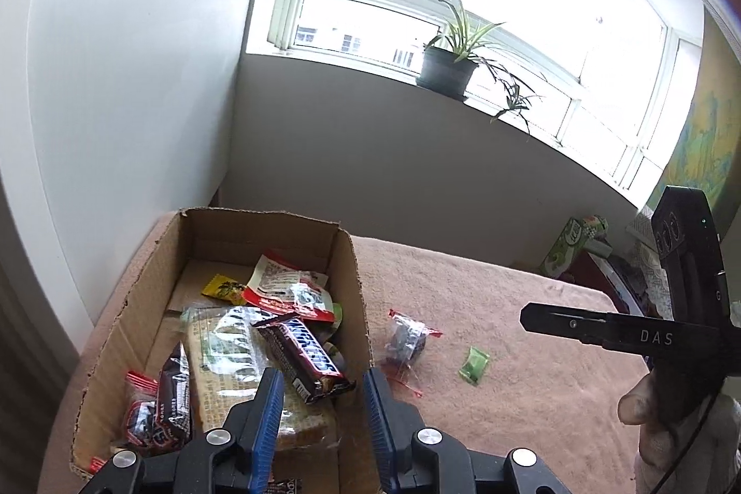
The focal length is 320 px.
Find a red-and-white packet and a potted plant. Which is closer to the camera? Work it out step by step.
Red-and-white packet: pixel (279, 287), depth ≈ 27.4 cm
Potted plant: pixel (454, 56), depth ≈ 54.4 cm
Compare the depths: 27.4 < 54.4
Closer: red-and-white packet
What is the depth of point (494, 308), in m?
0.37
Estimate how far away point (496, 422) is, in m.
0.25
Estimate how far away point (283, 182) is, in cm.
79.8
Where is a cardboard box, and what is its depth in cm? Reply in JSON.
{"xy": [201, 243], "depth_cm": 30.9}
